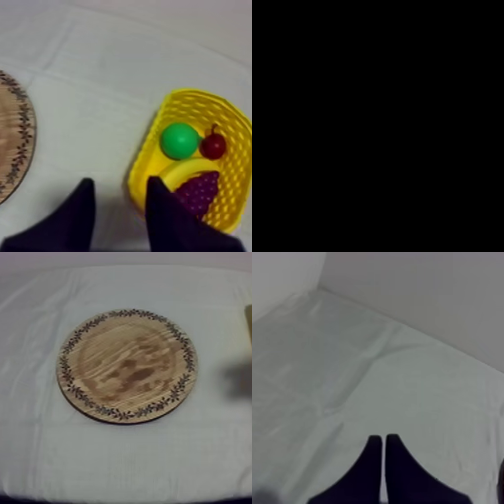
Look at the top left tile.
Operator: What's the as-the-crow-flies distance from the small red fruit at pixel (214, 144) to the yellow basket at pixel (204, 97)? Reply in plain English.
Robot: The Euclidean distance from the small red fruit at pixel (214, 144) to the yellow basket at pixel (204, 97) measures 8.9 cm.
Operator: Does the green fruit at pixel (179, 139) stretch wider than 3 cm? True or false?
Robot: True
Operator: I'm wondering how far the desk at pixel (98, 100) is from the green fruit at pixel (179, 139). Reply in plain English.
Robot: As the crow flies, the green fruit at pixel (179, 139) to the desk at pixel (98, 100) is 16.8 cm.
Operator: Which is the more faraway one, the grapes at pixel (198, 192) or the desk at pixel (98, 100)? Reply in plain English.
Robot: Of the grapes at pixel (198, 192) and the desk at pixel (98, 100), the more remote from the camera is the desk.
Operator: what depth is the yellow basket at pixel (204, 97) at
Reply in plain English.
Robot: From the lens, the yellow basket at pixel (204, 97) is about 40.9 cm away.
